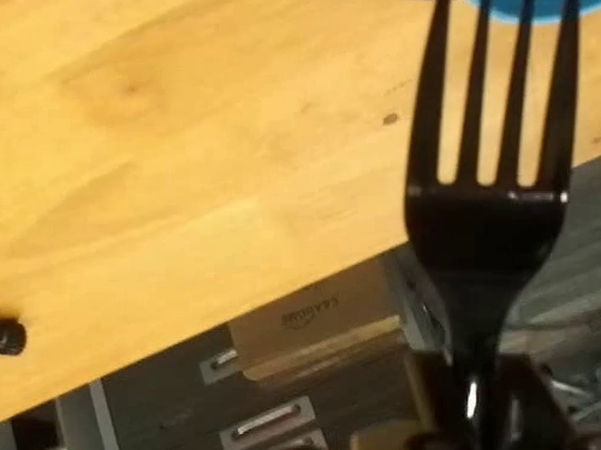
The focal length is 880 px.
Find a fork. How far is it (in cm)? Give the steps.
Pixel: (485, 227)
Edge pixels: (406, 194), (565, 208)
Apparent size = √((565 − 406)² + (208 − 194)²) = 160 px
Real size ≈ 2.9 cm
Distance from the camera = focal length × real size ÷ apparent size = 880 × 2.9 ÷ 160 = 15.9 cm
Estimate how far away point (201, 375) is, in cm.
200.7
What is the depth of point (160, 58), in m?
0.38
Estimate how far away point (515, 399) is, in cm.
14.3
